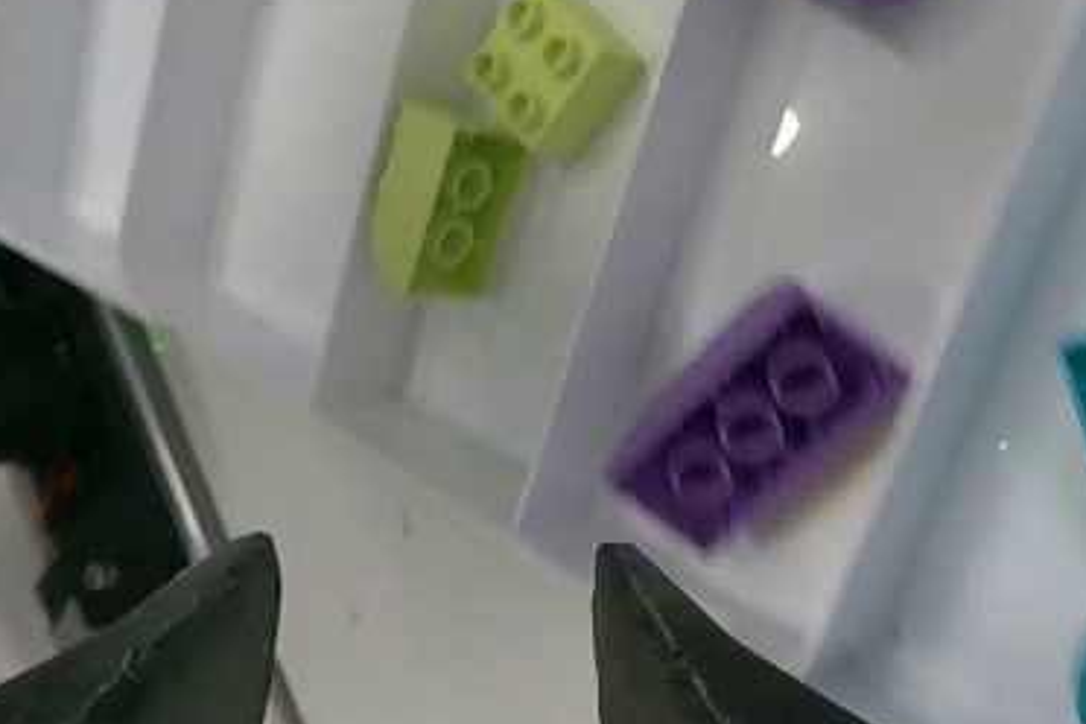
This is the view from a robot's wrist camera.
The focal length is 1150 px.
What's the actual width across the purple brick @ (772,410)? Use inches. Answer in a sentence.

From the image, the width of the purple brick @ (772,410) is estimated at 1.5 inches.

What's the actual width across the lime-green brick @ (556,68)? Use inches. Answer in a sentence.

From the image, the width of the lime-green brick @ (556,68) is estimated at 1.5 inches.

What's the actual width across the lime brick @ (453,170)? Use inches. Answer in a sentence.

From the image, the width of the lime brick @ (453,170) is estimated at 1.4 inches.

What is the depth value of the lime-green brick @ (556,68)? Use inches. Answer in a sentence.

Judging by eye, the lime-green brick @ (556,68) is 10.8 inches from the camera.

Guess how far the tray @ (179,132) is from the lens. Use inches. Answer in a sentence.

The camera is separated from the tray @ (179,132) by 15.0 inches.

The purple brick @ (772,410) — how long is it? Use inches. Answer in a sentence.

Tip to tip, the purple brick @ (772,410) measures about 2.3 inches.

